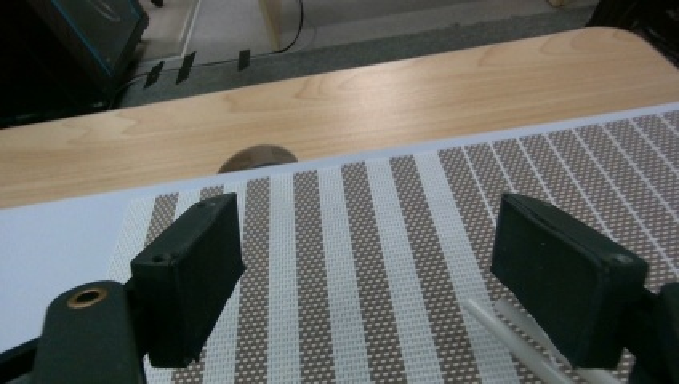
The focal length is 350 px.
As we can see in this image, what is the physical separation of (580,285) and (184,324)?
76mm

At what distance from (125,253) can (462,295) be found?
0.461 feet

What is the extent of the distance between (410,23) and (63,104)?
1.366 metres

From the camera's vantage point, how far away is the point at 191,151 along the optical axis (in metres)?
0.216

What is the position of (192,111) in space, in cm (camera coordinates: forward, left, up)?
(23.9, 10.0, 5.6)

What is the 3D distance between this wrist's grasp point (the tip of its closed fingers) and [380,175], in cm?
5.0

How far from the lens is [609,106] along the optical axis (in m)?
0.192

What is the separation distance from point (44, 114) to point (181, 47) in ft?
1.981

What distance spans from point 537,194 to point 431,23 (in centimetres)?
149.5

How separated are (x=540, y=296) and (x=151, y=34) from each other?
2.014 meters

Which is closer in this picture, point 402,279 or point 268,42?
point 402,279

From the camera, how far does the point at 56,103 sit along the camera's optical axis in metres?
1.231

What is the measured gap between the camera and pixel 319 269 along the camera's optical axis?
0.136 m

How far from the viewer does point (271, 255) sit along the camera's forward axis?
142 millimetres

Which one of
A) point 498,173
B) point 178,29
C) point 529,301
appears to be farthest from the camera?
point 178,29

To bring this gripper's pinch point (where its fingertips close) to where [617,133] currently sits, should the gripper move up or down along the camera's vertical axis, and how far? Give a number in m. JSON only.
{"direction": "up", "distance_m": 0.035}

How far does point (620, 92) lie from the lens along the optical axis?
19.7cm

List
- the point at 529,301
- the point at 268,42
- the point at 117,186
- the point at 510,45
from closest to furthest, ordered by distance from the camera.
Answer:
the point at 529,301 → the point at 117,186 → the point at 510,45 → the point at 268,42

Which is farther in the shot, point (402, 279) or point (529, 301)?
point (402, 279)

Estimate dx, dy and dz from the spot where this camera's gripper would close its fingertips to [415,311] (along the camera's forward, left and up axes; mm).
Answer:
(9, -18, -33)

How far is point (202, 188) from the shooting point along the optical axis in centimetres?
16.8

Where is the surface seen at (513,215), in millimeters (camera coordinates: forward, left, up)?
(85, -43, -5)

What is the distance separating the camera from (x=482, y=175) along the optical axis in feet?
0.495

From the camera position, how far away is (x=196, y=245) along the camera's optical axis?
0.071 meters

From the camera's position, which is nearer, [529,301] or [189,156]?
[529,301]

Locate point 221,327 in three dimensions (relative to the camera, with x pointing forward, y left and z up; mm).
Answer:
(127, 43, -49)

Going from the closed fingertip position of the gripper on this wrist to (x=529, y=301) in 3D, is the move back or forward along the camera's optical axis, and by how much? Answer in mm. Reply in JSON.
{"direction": "back", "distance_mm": 32}
